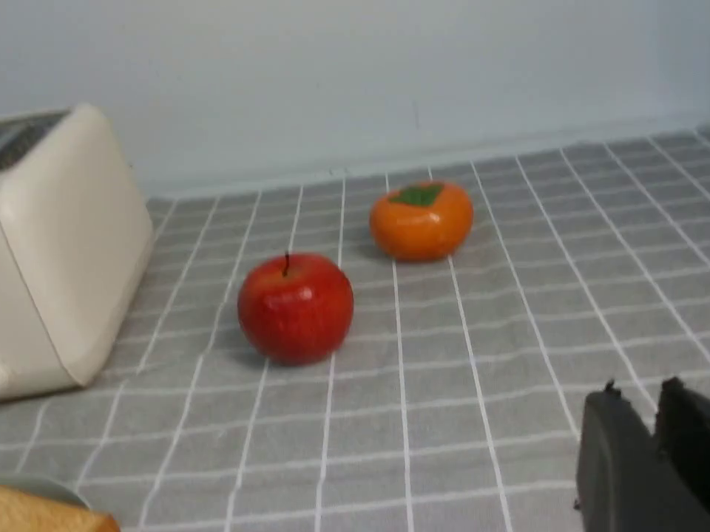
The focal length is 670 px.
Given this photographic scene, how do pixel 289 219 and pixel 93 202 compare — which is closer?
pixel 93 202

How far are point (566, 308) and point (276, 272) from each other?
23.1 cm

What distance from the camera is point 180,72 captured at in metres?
0.712

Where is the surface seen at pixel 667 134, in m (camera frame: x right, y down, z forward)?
(0.363, -0.154, 0.780)

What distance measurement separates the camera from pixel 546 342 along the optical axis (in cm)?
49.8

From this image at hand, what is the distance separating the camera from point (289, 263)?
49.9 centimetres

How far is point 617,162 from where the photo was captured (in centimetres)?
74.3

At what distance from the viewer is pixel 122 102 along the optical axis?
0.726 m

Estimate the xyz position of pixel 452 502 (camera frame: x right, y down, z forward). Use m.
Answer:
(0.056, 0.136, 0.383)

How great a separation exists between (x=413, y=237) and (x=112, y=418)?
0.279 meters

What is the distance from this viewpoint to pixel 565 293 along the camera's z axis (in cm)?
54.7

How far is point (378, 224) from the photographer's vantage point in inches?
23.58

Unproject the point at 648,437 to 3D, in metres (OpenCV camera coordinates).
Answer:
(0.045, 0.026, 0.102)

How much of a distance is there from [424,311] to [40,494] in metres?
0.305

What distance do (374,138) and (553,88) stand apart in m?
0.202

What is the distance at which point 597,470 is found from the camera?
3.95 inches

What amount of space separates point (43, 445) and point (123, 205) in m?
0.217

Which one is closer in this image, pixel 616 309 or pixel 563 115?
pixel 616 309

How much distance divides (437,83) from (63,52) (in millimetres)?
389

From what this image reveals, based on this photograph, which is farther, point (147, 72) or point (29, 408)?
point (147, 72)

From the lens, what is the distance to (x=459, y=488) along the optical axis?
1.282 ft
